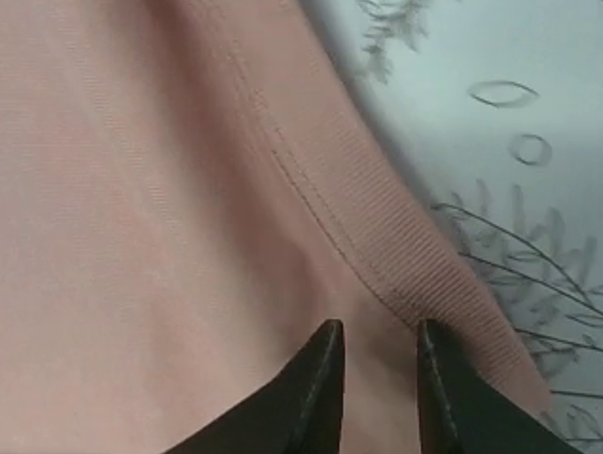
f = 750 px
What distance separates the spot at pixel (531,240) from the camera? Use a full sentence. The spot at pixel (531,240) sits 5.3 inches from the camera.
Need depth of the spot at pixel (179,282) from the camera. Use a full sentence. In this image, the depth of the spot at pixel (179,282) is roughly 6.9 inches.
How far is the spot at pixel (167,31) to the spot at pixel (391,213)? Use a full sentence. The distance from the spot at pixel (167,31) to the spot at pixel (391,213) is 2.4 inches.
Could you check if the spot at pixel (535,8) is closer to the camera than 4 inches? no
